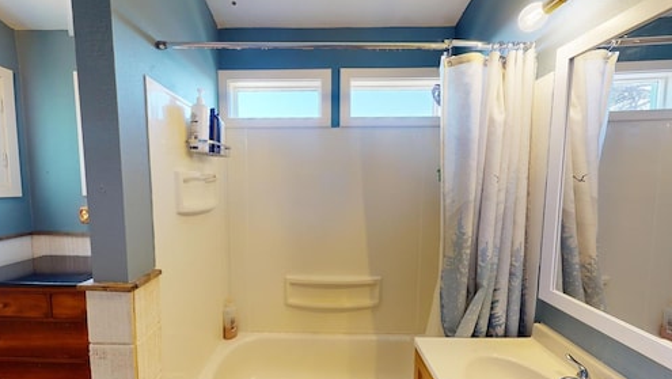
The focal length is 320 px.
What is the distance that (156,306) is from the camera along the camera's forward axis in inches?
45.2

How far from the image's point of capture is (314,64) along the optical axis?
2.17 meters

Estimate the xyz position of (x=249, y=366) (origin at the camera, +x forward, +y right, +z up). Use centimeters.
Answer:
(201, -59, -119)

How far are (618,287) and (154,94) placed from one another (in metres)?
1.68

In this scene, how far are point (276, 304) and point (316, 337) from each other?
0.36 m

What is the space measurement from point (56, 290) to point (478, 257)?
196 centimetres

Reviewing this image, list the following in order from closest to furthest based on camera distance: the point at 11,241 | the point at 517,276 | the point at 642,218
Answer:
the point at 642,218 < the point at 517,276 < the point at 11,241

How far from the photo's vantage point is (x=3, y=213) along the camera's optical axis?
1755 millimetres

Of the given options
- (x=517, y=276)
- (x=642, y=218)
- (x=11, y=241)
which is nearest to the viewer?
(x=642, y=218)

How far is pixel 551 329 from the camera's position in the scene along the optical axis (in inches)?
47.2

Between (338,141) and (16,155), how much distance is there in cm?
204

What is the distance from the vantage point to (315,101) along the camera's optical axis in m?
2.21

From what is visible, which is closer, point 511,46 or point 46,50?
point 511,46

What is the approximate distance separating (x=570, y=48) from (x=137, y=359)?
182 centimetres

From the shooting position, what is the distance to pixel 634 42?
97 cm

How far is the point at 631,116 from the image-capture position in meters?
0.97

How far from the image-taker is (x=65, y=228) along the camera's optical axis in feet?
6.37

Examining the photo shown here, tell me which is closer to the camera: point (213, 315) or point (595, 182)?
point (595, 182)

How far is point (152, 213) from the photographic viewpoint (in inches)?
45.8

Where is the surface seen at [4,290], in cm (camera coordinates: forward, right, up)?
(140, -163, -49)

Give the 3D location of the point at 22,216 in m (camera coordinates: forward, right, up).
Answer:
(1.87, -2.02, -0.18)

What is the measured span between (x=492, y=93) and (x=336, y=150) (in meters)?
1.03

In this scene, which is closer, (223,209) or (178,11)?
(178,11)
